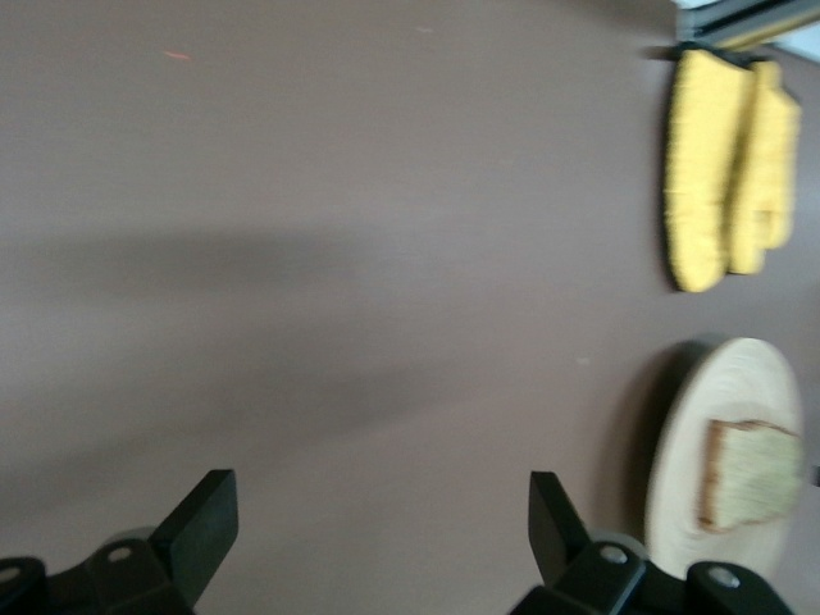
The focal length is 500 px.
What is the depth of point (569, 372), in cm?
41.7
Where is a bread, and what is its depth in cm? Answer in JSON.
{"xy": [752, 455], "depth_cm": 54.9}
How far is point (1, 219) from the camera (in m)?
0.211
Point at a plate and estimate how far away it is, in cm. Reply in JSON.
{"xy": [745, 381], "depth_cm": 53.2}
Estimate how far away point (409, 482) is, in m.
0.333
